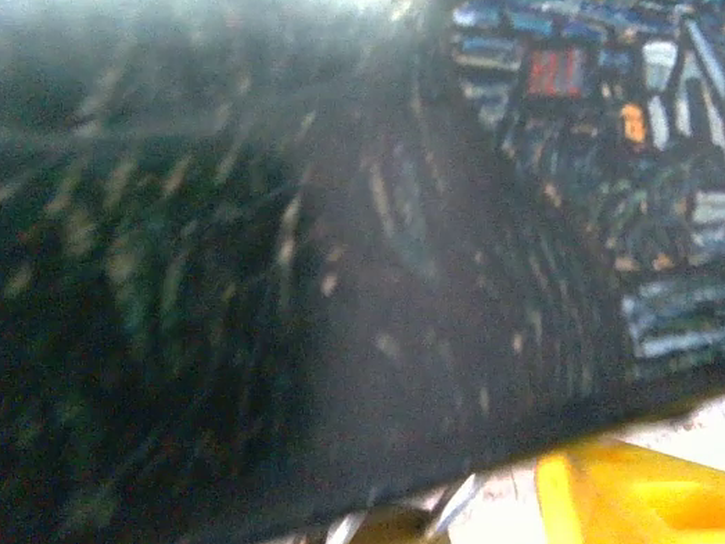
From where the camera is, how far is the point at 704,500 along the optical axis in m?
0.070

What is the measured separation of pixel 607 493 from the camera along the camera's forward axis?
2.69 inches

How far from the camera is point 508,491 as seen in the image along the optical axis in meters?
0.148

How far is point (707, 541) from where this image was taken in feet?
0.191

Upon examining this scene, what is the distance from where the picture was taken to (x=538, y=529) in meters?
0.153

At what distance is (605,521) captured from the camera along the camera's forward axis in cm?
6.8

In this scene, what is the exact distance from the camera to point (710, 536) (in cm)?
5.9

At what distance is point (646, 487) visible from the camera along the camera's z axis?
0.228ft

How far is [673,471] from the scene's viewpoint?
0.238 ft
